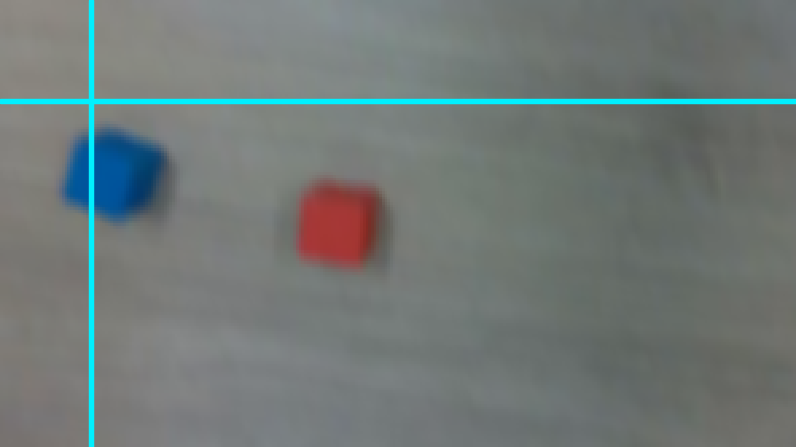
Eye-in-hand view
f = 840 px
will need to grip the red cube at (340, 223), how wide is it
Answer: It's about 3.3 cm across.
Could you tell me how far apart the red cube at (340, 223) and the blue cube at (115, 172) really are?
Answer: Roughly 8.9 cm in a straight line.
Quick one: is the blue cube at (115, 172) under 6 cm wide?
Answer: yes
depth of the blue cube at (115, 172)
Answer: Estimated at 32.3 cm.
